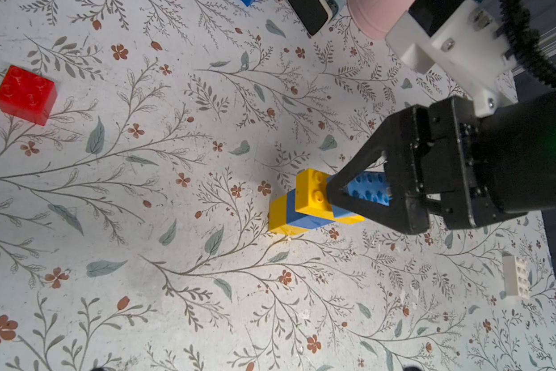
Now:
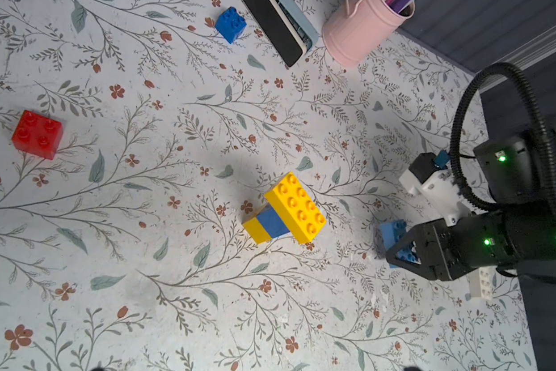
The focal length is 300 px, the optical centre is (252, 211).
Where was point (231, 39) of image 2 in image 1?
[248, 1]
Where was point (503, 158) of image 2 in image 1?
moved
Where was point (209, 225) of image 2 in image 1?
[222, 207]
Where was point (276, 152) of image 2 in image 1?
[297, 129]
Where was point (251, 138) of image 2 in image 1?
[269, 112]
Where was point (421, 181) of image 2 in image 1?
moved
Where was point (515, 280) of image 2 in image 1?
[551, 278]
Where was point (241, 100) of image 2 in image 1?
[258, 69]
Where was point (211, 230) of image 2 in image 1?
[224, 213]
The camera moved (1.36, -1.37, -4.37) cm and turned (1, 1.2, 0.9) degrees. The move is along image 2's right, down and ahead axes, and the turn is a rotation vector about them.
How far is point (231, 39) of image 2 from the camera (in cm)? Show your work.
Same point in image 1: (248, 1)
Lens distortion: small, but non-square pixels can throw off triangulation
Depth ≈ 43.2 cm
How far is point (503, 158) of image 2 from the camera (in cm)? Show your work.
Same point in image 1: it moved, so can't triangulate
Depth ≈ 27.1 cm
